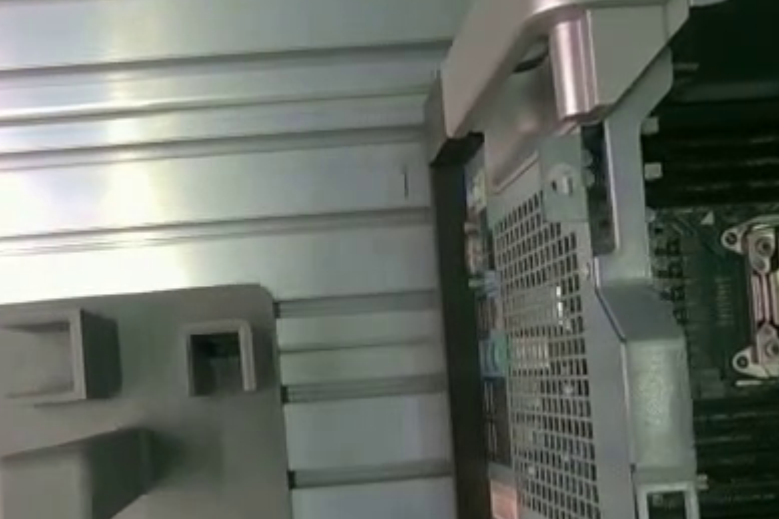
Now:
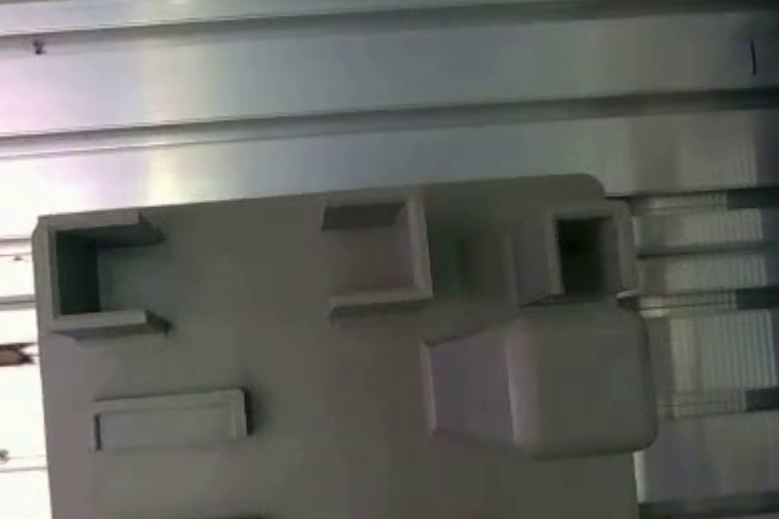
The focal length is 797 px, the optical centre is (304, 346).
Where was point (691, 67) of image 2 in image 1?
[351, 191]
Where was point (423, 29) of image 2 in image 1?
[126, 161]
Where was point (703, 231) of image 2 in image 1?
[359, 329]
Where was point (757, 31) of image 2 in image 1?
[410, 159]
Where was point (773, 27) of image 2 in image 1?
[420, 156]
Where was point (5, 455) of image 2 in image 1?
out of view
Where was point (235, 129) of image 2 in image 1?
out of view
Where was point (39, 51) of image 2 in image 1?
out of view
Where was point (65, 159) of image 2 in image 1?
out of view
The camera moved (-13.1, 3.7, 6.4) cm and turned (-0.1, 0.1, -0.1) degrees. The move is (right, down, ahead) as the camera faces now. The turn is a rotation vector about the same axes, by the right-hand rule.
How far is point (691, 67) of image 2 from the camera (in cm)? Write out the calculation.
Same point in image 1: (351, 191)
Lens distortion: small
Corrected for the turn = (351, 191) rotated by (0.1, -0.1, 0.1) degrees = (350, 190)
Shift in x = 350 − 691 = -341 px
Pixels from centre = 350 − 304 = 46 px
Depth = (focal length × move right − pixels from centre × move ahead) / shift = (797 × (-13.1) − 46 × 6.4) / (-341) = (-10440.7 − 294.4) / (-341) = -10735.1 / (-341) = 31.5 cm
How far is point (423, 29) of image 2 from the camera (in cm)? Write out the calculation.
Same point in image 1: (126, 161)
Lens distortion: small
Corrected for the turn = (126, 161) rotated by (0.1, -0.1, 0.1) degrees = (125, 159)
Shift in x = 125 − 423 = -298 px
Pixels from centre = 125 − 304 = -179 px
Depth = (focal length × move right − pixels from centre × move ahead) / shift = (797 × (-13.1) − (-179) × 6.4) / (-298) = (-10440.7 − (-1145.6)) / (-298) = -9295.1 / (-298) = 31.2 cm
